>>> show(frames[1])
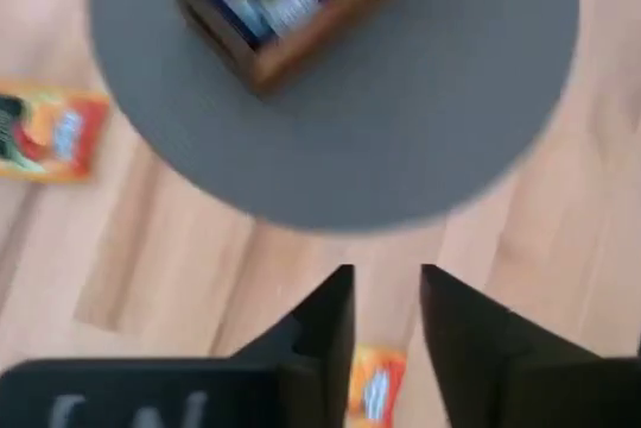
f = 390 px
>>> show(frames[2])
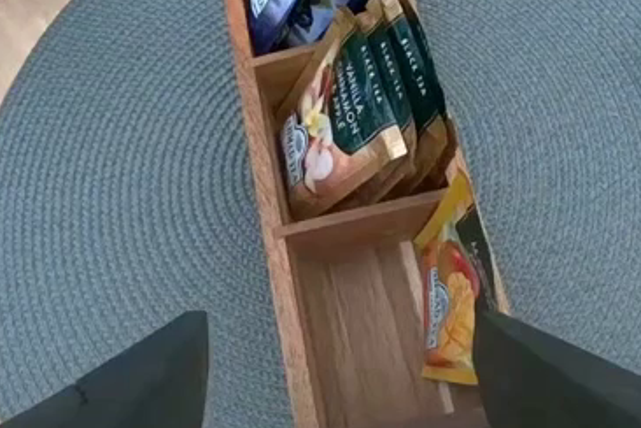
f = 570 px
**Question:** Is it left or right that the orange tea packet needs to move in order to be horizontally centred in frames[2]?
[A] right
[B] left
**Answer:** B

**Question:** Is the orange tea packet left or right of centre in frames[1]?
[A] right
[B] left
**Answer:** B

